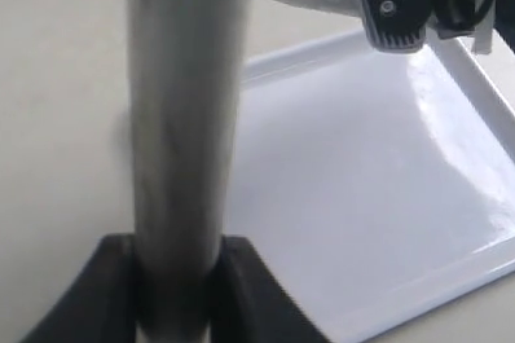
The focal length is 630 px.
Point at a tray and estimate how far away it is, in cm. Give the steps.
Position in the image: (391, 187)
Edge pixels: (320, 39), (443, 304)
Size in pixels = sqrt((443 - 320)^2 + (304 - 39)^2) = 292 px
Actual size ≈ 19.6 cm
Distance from the camera = focal length * actual size / size in pixels = 630 * 19.6 / 292 = 42.3 cm
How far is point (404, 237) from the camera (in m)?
0.40
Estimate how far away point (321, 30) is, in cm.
48.1
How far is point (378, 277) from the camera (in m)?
0.39
